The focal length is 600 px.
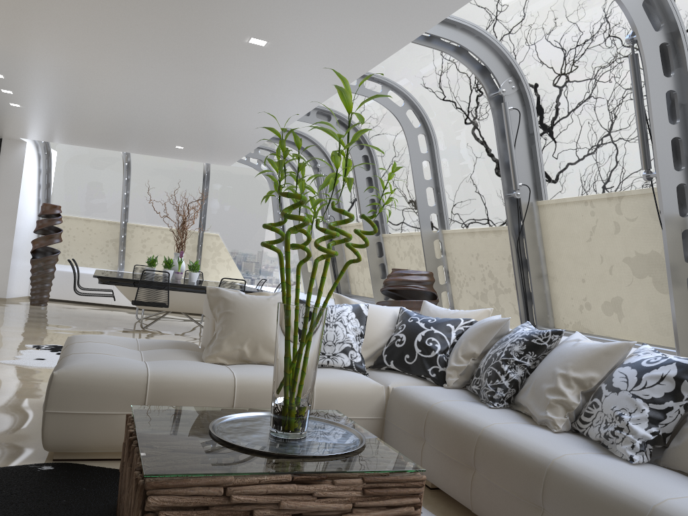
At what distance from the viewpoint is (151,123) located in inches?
323

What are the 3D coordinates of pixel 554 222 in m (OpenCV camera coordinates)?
(1.77, -0.30, 5.00)

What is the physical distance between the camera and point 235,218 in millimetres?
12409

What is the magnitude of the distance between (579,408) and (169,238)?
10.7m

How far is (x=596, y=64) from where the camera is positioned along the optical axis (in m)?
4.37

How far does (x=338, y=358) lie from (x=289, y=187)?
1.46m

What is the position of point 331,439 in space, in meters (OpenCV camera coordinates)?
(-0.05, 0.72, 2.37)

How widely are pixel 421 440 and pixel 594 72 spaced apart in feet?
9.90

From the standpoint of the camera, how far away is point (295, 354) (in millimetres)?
2302

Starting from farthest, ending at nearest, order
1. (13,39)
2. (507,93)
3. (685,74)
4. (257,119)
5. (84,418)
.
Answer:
(257,119) → (13,39) → (507,93) → (685,74) → (84,418)

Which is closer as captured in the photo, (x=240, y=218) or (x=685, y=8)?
(x=685, y=8)

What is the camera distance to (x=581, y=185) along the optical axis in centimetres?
475

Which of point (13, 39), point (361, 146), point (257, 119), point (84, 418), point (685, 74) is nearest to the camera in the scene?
point (84, 418)

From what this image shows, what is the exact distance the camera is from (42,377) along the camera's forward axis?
4846 millimetres

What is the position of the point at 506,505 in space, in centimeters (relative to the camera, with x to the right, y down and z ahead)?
(68, 103, 247)

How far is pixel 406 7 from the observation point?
13.0 feet

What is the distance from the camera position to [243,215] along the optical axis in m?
12.4

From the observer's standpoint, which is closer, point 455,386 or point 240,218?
point 455,386

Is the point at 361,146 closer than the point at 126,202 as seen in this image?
Yes

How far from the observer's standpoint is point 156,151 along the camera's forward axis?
33.7ft

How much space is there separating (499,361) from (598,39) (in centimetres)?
256

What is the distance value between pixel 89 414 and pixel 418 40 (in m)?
3.67

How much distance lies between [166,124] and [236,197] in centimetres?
420
